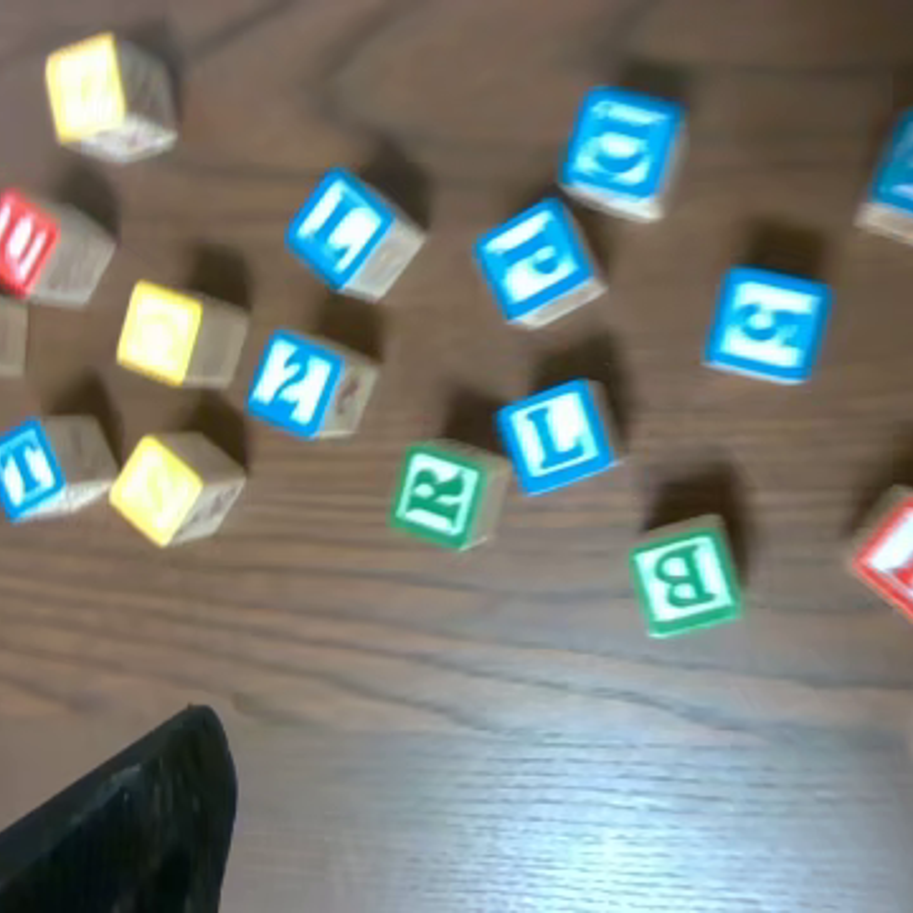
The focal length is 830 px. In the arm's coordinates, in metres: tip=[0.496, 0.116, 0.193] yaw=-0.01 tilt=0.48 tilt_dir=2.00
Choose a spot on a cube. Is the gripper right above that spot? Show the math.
Cube: pixel (536, 265)
Spot straight below the gripper: (678, 565)
Offset right in the picture: about -0.045 m
Offset up in the picture: about 0.096 m
Picture right, in the arm's axes = (cos(yaw), sin(yaw)) = (cos(-0.01), sin(-0.01)) = (1.000, -0.010)
Picture up, in the arm's axes = (-sin(yaw), cos(yaw)) = (0.010, 1.000)
Move = offset right * picture right + offset up * picture up = -0.045 * (1.000, -0.010) + 0.096 * (0.010, 1.000) = (-0.044, 0.096) m
Target = tip + move = (0.496, 0.116) + (-0.044, 0.096) = (0.452, 0.212) m
Length of the move = sqrt((-0.044)^2 + 0.096^2) = 0.106 m
Lined up (within 0.02 m)? 0.106 >= 0.02, so no
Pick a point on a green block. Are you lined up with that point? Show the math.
Green block: pixel (683, 571)
Spot straight below the gripper: (678, 565)
Offset right in the picture: about 0.002 m
Offset up in the picture: about -0.002 m
Picture right, in the arm's axes = (cos(yaw), sin(yaw)) = (cos(-0.01), sin(-0.01)) = (1.000, -0.010)
Picture up, in the arm's axes = (-sin(yaw), cos(yaw)) = (0.010, 1.000)
Move = offset right * picture right + offset up * picture up = 0.002 * (1.000, -0.010) + (-0.002) * (0.010, 1.000) = (0.002, -0.002) m
Target = tip + move = (0.496, 0.116) + (0.002, -0.002) = (0.498, 0.114) m
Length of the move = sqrt(0.002^2 + (-0.002)^2) = 0.003 m
Lined up (within 0.02 m)? 0.003 < 0.02, so yes
